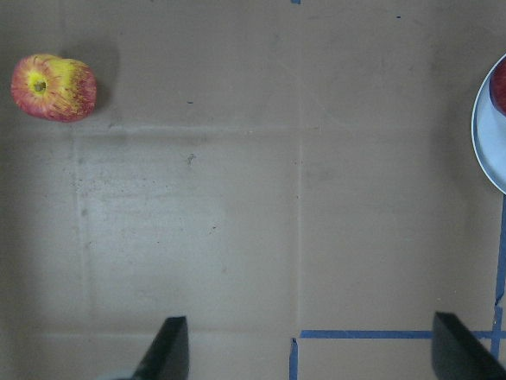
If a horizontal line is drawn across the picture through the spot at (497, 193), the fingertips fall below it.
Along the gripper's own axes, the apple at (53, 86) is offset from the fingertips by 22.4 cm left, 12.3 cm up and 22.4 cm forward.
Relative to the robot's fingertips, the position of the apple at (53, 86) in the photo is higher.
